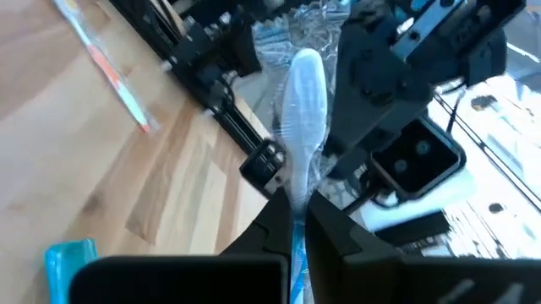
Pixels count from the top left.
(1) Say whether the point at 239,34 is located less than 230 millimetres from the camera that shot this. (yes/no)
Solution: No.
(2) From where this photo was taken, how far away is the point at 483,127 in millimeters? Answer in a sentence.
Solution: The range from the camera to the point at 483,127 is 4180 millimetres.
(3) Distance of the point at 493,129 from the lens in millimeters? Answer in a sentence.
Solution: Along the camera's viewing axis, the point at 493,129 is 4060 millimetres out.
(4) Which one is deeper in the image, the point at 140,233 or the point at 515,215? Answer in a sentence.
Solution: Looking at the point at 515,215 and the point at 140,233, the one further back is the point at 515,215.
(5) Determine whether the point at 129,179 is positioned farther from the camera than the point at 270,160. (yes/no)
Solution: Yes.
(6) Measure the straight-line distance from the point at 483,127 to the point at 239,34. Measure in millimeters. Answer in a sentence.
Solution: Measured point to point, the point at 483,127 and the point at 239,34 are 5021 millimetres apart.
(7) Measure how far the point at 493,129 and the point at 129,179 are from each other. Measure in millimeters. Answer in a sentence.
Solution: As the crow flies, the point at 493,129 to the point at 129,179 is 5135 millimetres.
